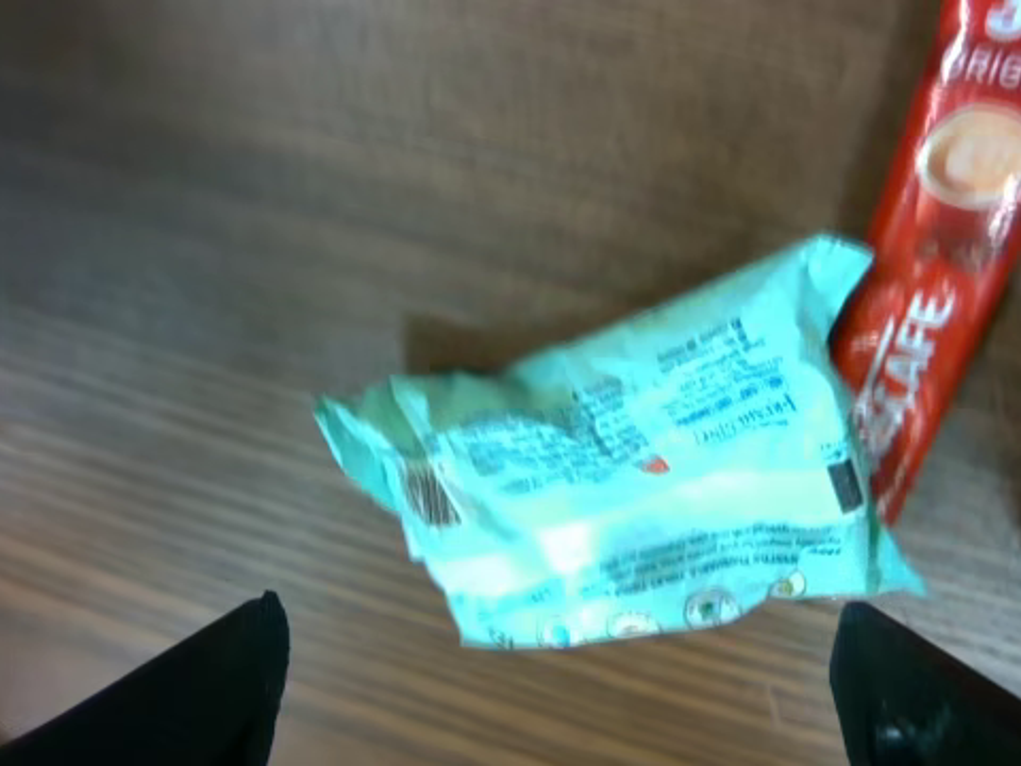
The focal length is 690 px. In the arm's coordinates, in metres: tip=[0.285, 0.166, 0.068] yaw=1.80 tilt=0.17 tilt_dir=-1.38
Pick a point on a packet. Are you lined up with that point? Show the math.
Packet: pixel (620, 486)
Spot straight below the gripper: (601, 455)
Offset right in the image: about 0.005 m
Offset up in the image: about -0.006 m
Image right, in the arm's axes = (cos(yaw), sin(yaw)) = (cos(1.80), sin(1.80)) = (-0.227, 0.974)
Image up, in the arm's axes = (-sin(yaw), cos(yaw)) = (-0.974, -0.227)
Move = offset right * image right + offset up * image up = 0.005 * (-0.227, 0.974) + (-0.006) * (-0.974, -0.227) = (0.005, 0.006) m
Goal = tip + move = (0.285, 0.166) + (0.005, 0.006) = (0.290, 0.172) m
Length of the move = sqrt(0.005^2 + 0.006^2) = 0.008 m
Lined up (within 0.02 m)? 0.008 < 0.02, so yes
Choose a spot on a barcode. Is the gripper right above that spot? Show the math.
Barcode: pixel (426, 496)
Spot straight below the gripper: (601, 455)
Offset right in the image: about -0.037 m
Offset up in the image: about -0.012 m
Image right, in the arm's axes = (cos(yaw), sin(yaw)) = (cos(1.80), sin(1.80)) = (-0.227, 0.974)
Image up, in the arm's axes = (-sin(yaw), cos(yaw)) = (-0.974, -0.227)
Move = offset right * image right + offset up * image up = -0.037 * (-0.227, 0.974) + (-0.012) * (-0.974, -0.227) = (0.020, -0.033) m
Goal = tip + move = (0.285, 0.166) + (0.020, -0.033) = (0.305, 0.133) m
Length of the move = sqrt(0.020^2 + (-0.033)^2) = 0.039 m
Lined up (within 0.02 m)? 0.039 >= 0.02, so no
